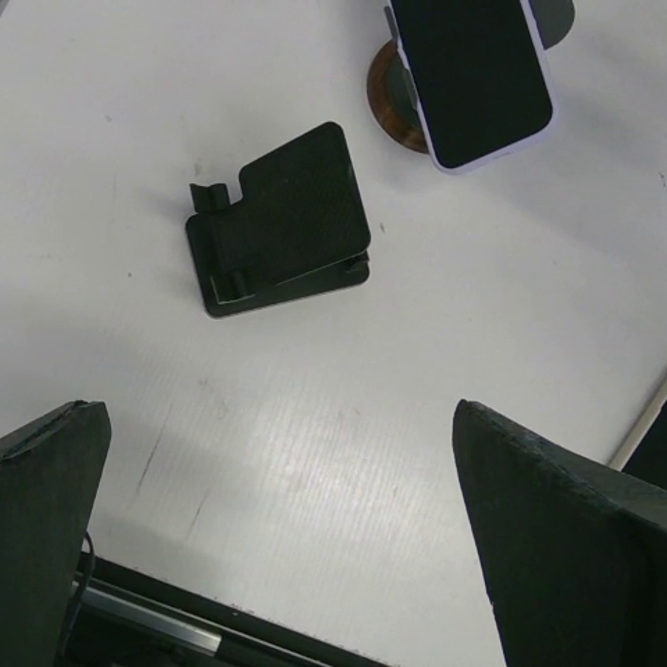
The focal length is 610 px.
1. How far should I advance the hand so its fingertips are level with the phone stand at (386, 82)? No need to be exact.
33 cm
2. Can you confirm the phone stand at (386, 82) lies to the right of the end effector? Yes or no?
Yes
